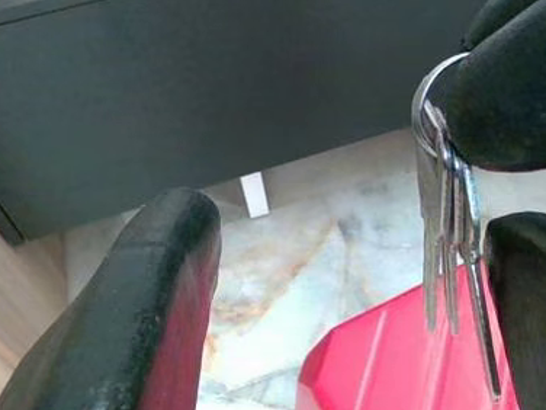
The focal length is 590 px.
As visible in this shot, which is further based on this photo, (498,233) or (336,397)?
(336,397)

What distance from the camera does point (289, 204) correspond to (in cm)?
113.7

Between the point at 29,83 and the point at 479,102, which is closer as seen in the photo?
the point at 479,102

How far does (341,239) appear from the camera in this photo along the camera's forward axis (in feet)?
3.497

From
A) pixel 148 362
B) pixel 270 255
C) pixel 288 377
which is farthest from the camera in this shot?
pixel 270 255

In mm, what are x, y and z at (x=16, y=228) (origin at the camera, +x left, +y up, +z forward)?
(354, -33, 840)

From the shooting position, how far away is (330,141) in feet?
2.928

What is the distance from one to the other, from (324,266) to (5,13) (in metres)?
0.631

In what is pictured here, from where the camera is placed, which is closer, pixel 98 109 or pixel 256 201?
pixel 98 109

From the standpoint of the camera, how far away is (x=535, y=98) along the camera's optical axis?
72mm

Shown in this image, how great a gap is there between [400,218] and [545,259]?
1.019 metres

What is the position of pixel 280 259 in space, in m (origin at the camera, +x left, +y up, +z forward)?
(-0.016, -0.096, 1.055)

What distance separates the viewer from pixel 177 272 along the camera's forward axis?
7.4 cm

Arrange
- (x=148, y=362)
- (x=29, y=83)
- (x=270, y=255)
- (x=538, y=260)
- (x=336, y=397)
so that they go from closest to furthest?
(x=148, y=362) < (x=538, y=260) < (x=336, y=397) < (x=29, y=83) < (x=270, y=255)

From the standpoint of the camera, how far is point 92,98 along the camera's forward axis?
0.724m

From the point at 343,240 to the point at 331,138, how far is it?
24.3 centimetres

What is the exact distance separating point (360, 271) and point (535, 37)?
961 mm

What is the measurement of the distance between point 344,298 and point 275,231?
0.194 meters

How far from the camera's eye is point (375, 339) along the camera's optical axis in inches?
18.23

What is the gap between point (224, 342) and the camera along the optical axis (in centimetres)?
96.5

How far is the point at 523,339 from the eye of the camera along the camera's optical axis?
8.6 centimetres

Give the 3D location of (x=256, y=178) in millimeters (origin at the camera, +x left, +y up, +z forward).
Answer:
(27, 48, 1036)

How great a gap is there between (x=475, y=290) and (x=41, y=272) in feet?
3.096
